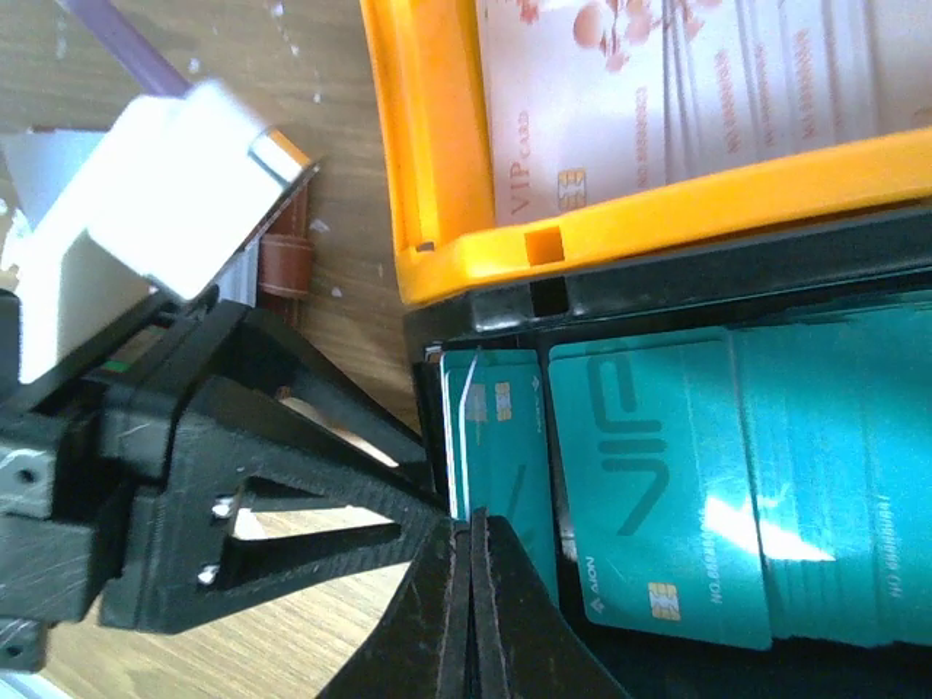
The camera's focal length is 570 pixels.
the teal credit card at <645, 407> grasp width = 5.3cm
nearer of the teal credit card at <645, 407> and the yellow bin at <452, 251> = The yellow bin
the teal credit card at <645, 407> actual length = 8.8cm
